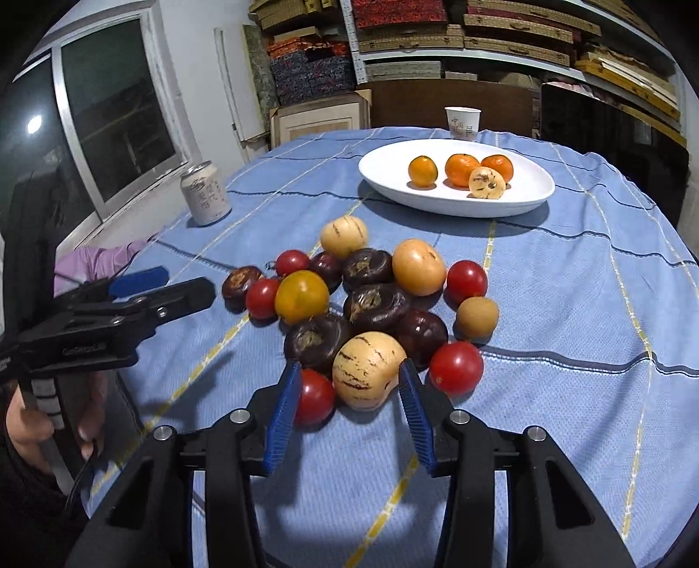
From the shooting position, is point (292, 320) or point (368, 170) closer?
point (292, 320)

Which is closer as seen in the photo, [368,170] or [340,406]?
[340,406]

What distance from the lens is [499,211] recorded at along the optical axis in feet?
0.71

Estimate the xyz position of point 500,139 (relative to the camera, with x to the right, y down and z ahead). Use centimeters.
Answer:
(34.6, -37.0, 47.6)

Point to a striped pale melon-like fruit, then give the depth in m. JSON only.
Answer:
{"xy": [368, 370], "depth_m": 0.119}

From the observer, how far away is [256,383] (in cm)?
16.1

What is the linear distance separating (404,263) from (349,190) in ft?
0.70

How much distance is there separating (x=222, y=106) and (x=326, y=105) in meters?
0.59

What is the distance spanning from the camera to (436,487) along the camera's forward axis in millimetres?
102

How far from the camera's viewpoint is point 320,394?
4.97 inches

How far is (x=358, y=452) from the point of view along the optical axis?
123 millimetres

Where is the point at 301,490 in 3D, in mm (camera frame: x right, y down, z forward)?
(-25, 98, 110)

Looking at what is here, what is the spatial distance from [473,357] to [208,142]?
157.1cm

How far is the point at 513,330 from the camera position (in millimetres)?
157

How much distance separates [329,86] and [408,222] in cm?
149.8

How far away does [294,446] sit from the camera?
12.9 cm

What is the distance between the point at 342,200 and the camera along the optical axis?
0.32 meters

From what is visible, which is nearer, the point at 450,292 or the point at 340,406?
the point at 340,406
